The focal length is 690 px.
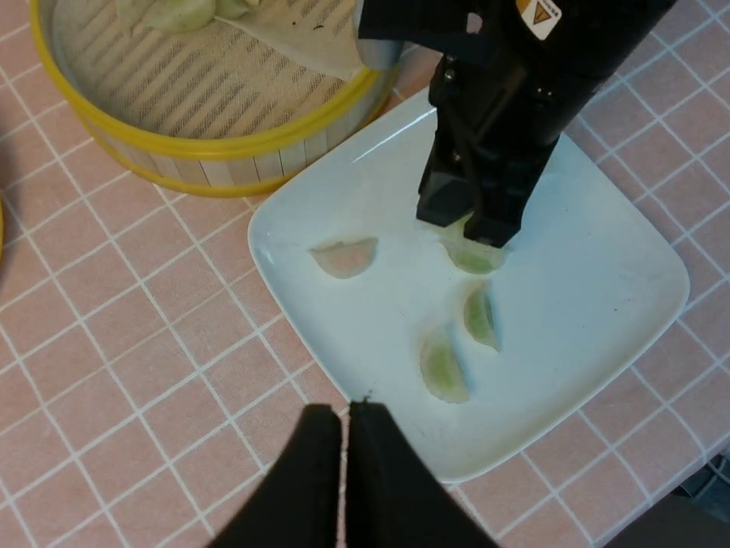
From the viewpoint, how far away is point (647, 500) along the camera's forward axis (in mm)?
448

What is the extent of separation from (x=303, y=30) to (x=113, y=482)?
1.131 feet

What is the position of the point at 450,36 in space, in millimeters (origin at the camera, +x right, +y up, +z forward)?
(38, 106, 311)

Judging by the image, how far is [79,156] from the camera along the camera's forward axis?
506mm

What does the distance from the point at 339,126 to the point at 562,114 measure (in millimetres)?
183

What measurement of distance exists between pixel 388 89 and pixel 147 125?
178mm

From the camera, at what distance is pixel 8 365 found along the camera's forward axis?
1.502ft

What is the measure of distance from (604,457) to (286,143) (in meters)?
0.290

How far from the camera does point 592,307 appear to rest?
47.9 centimetres

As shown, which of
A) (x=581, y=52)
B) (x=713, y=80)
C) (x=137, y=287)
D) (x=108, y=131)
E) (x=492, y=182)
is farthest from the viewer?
(x=713, y=80)

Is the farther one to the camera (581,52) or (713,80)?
(713,80)

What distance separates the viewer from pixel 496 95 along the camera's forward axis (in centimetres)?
32.8

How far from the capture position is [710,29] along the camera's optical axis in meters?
0.554

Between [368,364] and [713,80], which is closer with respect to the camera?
[368,364]

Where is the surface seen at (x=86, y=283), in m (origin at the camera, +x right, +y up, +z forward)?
(-0.197, -0.007, 0.477)

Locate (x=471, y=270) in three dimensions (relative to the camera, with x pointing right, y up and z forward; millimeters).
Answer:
(73, 2, 481)

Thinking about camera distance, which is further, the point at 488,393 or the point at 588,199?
the point at 588,199

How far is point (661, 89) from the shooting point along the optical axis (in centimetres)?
53.7

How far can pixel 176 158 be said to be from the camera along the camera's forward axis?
1.453ft

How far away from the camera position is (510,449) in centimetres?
44.0

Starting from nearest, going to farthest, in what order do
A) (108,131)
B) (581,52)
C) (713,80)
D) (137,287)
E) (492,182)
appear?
1. (581,52)
2. (492,182)
3. (108,131)
4. (137,287)
5. (713,80)

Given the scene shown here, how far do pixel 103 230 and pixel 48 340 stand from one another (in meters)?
0.086

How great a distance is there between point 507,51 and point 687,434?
0.289 meters
